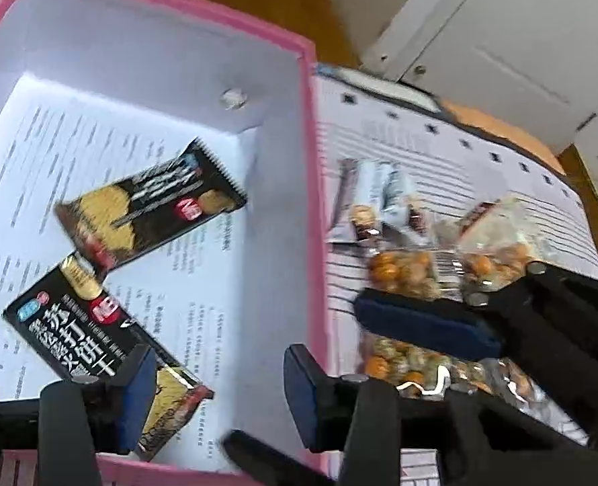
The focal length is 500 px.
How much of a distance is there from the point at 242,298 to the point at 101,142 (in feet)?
0.511

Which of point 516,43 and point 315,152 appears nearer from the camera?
point 315,152

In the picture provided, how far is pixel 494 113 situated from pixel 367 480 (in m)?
1.815

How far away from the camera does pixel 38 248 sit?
284mm

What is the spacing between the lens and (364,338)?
0.368 meters

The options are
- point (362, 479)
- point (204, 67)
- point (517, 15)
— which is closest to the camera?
point (362, 479)

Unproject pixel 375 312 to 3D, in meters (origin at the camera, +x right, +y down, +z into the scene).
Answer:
(0.031, 0.027, 0.197)

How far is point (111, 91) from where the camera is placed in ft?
1.195

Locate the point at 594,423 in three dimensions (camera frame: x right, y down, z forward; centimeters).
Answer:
(9.5, 5.5, 13.1)

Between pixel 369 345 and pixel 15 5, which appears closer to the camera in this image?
pixel 15 5

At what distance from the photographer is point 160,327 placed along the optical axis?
0.300 m

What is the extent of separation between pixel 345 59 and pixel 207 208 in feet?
4.069

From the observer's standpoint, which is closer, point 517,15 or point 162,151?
point 162,151

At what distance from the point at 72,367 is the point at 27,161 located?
0.152 m

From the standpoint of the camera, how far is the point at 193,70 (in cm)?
35.5

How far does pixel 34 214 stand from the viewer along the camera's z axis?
29.3cm

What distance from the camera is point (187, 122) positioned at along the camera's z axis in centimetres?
39.5

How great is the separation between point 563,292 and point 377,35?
54.56 inches

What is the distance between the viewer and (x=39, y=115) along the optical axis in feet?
1.088

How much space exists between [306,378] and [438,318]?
0.076 m

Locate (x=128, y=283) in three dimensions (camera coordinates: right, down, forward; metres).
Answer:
(-0.107, 0.026, 0.304)

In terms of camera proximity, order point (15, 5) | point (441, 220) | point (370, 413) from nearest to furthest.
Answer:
point (370, 413) < point (15, 5) < point (441, 220)

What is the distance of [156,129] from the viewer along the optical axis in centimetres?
37.8
